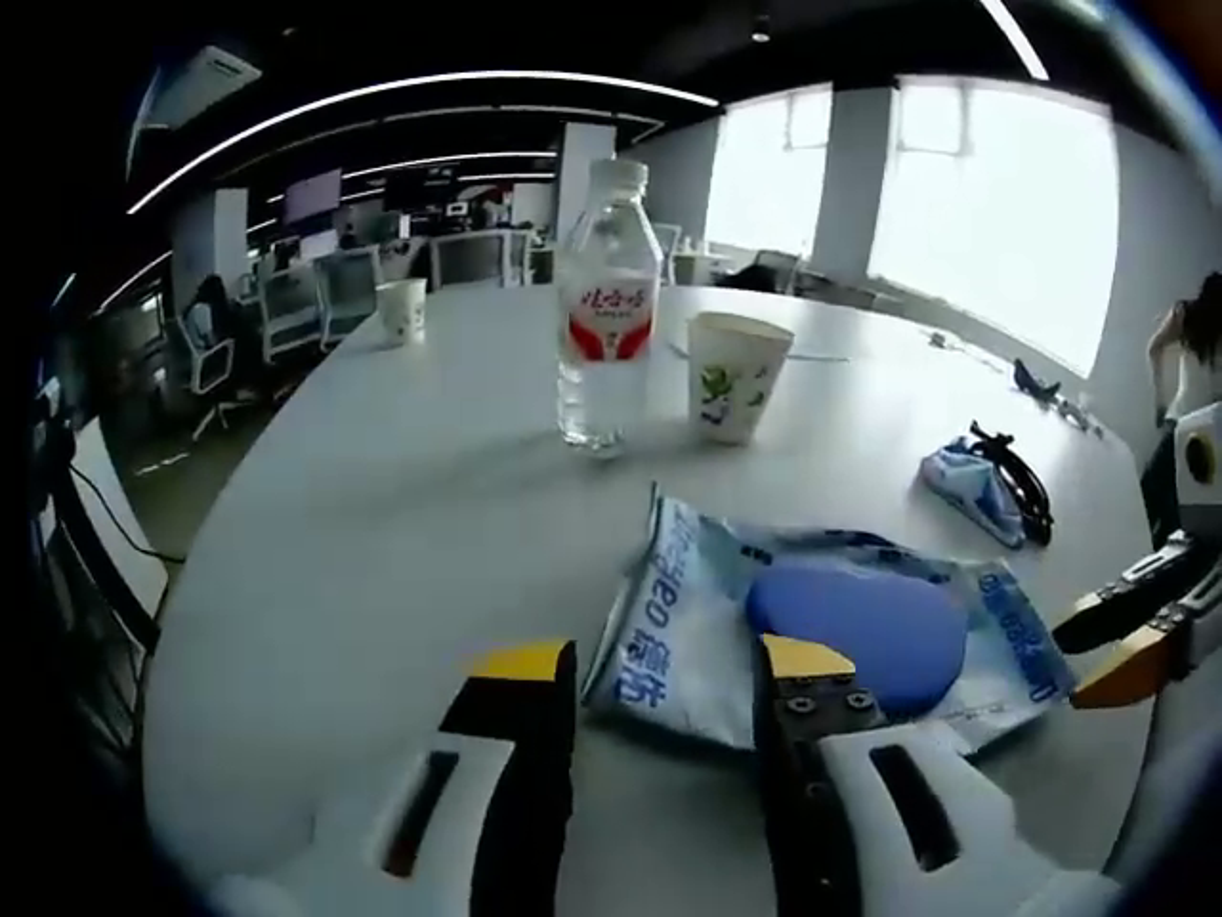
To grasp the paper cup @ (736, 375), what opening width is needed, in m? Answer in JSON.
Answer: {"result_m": 0.056}
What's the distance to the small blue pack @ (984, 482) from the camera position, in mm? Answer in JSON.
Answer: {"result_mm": 223}
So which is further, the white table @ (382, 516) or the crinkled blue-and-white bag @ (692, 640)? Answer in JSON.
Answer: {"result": "white table"}
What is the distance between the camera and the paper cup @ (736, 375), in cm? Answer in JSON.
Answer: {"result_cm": 24.8}
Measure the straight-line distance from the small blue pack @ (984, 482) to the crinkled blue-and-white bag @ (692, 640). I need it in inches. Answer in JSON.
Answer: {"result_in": 9.9}
